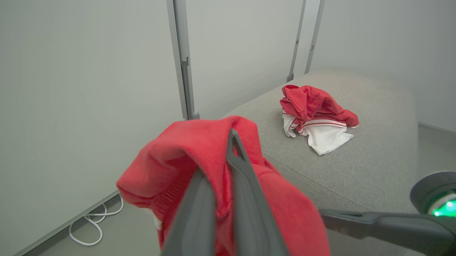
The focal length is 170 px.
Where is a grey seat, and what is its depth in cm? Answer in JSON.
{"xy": [358, 179], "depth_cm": 35.6}
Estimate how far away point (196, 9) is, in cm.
65.0
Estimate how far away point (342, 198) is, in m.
0.342
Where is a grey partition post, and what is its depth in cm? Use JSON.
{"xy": [181, 41], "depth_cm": 65.6}
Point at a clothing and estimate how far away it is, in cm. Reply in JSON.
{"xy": [314, 115], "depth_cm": 47.8}
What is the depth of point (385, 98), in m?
0.692
